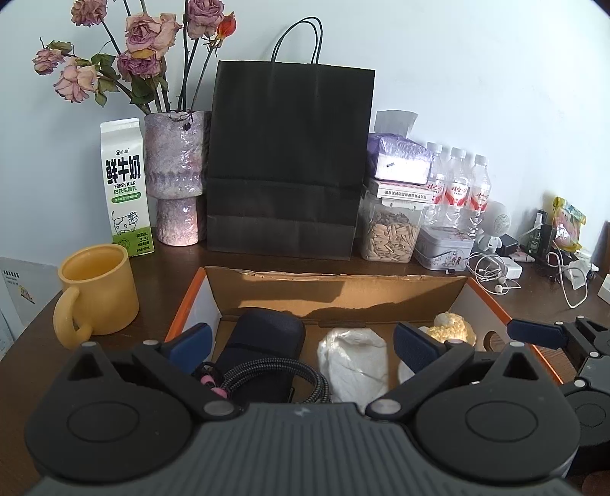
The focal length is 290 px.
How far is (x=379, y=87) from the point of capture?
47.7 centimetres

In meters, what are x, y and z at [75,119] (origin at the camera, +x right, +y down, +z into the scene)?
(-0.547, -0.323, 0.460)

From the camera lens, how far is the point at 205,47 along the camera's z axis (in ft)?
1.376

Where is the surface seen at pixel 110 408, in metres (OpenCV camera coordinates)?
(-0.046, 0.037, 0.049)

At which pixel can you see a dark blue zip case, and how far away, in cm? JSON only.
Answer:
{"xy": [263, 340], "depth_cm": 26.6}

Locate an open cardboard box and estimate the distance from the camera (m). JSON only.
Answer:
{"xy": [343, 294], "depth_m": 0.324}

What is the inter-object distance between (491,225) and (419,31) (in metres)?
0.460

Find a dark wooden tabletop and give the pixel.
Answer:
(34, 343)

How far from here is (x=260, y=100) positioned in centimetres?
40.0

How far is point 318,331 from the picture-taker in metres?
0.325

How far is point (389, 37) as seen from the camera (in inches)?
16.87

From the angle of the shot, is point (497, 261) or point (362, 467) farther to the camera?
point (497, 261)

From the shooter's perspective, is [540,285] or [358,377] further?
[540,285]

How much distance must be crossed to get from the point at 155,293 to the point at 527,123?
878mm

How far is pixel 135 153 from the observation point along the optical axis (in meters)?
0.376

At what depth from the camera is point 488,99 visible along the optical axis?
1.567 ft

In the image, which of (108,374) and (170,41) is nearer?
(108,374)

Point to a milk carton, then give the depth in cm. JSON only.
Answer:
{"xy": [126, 187], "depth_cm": 38.7}

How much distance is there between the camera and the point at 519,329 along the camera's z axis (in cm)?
17.9

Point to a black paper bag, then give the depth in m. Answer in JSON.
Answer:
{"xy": [290, 160], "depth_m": 0.439}

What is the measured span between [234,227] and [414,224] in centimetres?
31.8

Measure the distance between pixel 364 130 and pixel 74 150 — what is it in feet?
2.176

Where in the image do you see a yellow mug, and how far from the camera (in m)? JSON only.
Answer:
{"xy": [99, 286], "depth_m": 0.246}
